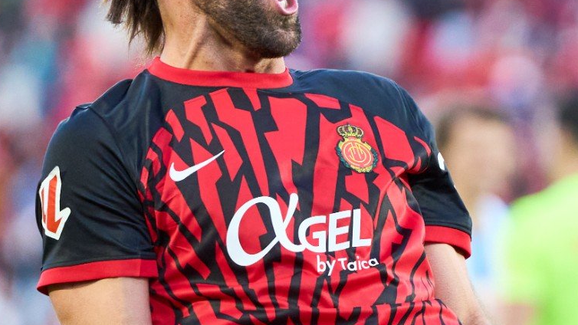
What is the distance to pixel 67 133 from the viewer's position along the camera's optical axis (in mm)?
5146

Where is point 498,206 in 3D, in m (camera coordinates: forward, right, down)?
(13.00, 0.85, 0.18)

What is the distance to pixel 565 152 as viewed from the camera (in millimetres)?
11467

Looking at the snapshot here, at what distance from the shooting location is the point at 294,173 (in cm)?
519

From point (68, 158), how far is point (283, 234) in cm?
36

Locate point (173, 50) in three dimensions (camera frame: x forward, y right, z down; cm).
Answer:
(564, -20, -20)

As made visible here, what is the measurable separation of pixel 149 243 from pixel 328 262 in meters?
0.29

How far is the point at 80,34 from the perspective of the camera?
30686 millimetres

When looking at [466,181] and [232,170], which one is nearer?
[232,170]

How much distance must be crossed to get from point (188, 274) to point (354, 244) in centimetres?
28

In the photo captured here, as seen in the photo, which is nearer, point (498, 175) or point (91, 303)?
point (91, 303)

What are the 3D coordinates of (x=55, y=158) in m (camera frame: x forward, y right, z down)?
(5.11, -0.37, -0.01)

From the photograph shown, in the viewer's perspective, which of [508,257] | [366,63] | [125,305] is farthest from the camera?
[366,63]

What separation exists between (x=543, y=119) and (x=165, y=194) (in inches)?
776

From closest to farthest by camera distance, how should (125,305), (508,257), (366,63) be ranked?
(125,305)
(508,257)
(366,63)

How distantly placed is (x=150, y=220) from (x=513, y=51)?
21642mm

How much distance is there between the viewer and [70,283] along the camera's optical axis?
16.4 ft

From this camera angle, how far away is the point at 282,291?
5.02 meters

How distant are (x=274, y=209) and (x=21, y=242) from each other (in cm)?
2192

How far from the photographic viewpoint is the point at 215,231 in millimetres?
5046

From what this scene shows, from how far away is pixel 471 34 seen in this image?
92.2 feet

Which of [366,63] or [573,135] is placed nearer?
[573,135]

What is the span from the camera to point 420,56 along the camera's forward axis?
28555mm
